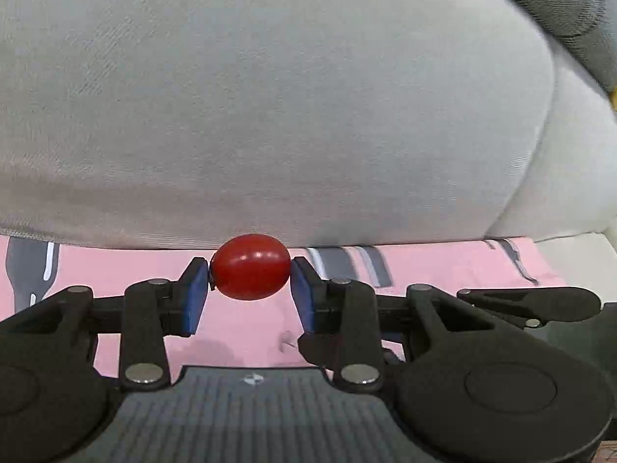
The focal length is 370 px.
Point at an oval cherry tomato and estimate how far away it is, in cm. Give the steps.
Position in the image: (249, 268)
Edges: (250, 234), (250, 299)
Size in the image = 299 − 234 = 65 px
True size ≈ 2.7 cm
Depth = focal length × true size ÷ size in the image = 370 × 2.7 ÷ 65 = 15.4 cm
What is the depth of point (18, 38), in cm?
18.3
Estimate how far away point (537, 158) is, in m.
0.383
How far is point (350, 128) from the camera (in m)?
0.276
